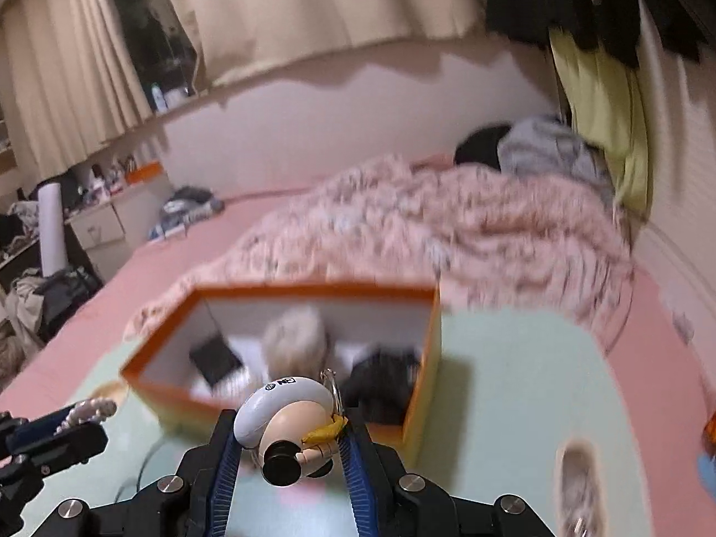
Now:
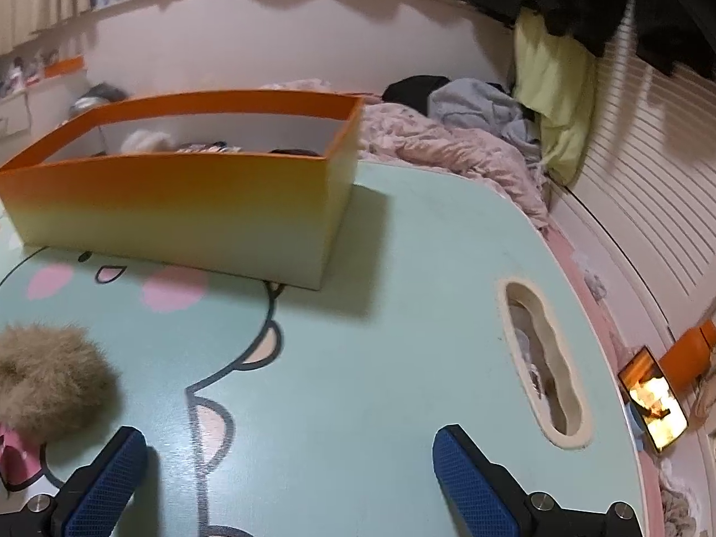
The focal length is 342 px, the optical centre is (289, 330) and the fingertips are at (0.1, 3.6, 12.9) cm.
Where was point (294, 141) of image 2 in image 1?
[388, 333]
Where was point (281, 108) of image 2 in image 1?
[371, 300]
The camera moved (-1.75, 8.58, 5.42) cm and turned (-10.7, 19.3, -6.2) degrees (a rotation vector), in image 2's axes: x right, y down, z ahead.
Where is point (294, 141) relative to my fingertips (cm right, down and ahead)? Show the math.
In image 1: (388, 333)
Lens distortion: too large to triangulate
Depth by eye: about 22.5 cm
Right of the camera: about 0.4 cm
Down from the camera: about -14.0 cm
Offset = (right, down, depth) - fingertips = (0.4, -14.0, 22.5) - (0.1, 3.6, 12.9) = (0.3, -17.6, 9.6) cm
If I closed now, would that point be between the fingertips? no
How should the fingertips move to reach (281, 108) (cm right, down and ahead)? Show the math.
In image 1: (371, 300)
Lens distortion: too large to triangulate
Depth by eye: about 21.0 cm
Right of the camera: about -0.6 cm
Down from the camera: about -16.1 cm
Offset = (right, down, depth) - fingertips = (-0.6, -16.1, 21.0) - (0.1, 3.6, 12.9) = (-0.7, -19.7, 8.1) cm
If I closed now, would that point be between the fingertips? no
